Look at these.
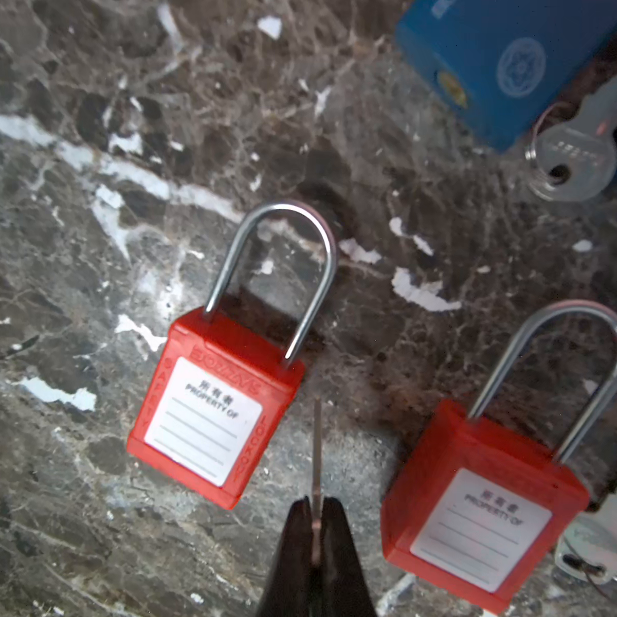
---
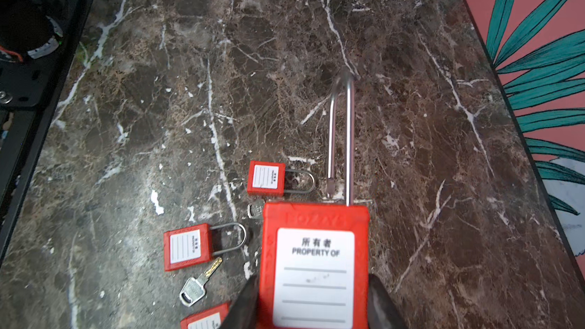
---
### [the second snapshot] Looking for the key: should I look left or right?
Left.

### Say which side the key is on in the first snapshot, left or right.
Right.

